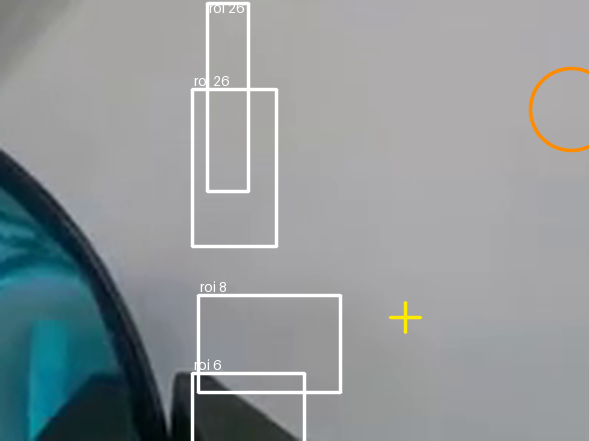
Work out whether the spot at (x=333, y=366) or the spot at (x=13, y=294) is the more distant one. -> spot at (x=333, y=366)
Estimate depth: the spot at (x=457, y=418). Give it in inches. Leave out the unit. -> 9.5
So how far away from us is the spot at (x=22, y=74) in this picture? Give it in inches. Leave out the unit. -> 9.6
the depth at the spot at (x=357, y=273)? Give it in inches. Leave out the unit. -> 9.6
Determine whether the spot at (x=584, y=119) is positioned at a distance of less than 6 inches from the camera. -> no
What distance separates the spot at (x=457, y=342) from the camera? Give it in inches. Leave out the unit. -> 9.6
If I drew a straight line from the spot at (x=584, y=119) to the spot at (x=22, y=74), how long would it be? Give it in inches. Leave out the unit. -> 5.3
